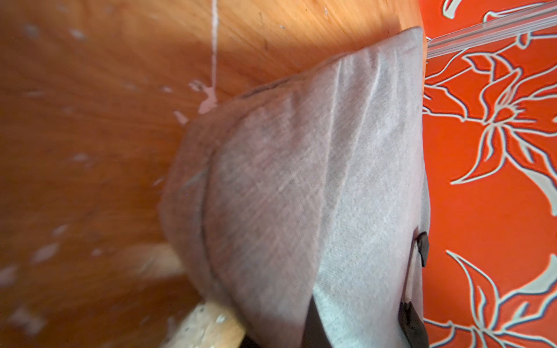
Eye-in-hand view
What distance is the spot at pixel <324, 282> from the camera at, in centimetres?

Depth: 11 centimetres.

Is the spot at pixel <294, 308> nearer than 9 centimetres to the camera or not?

Yes

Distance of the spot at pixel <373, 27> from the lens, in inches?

I'd say 9 inches.

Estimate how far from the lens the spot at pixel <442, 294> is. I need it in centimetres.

That's 48 centimetres.

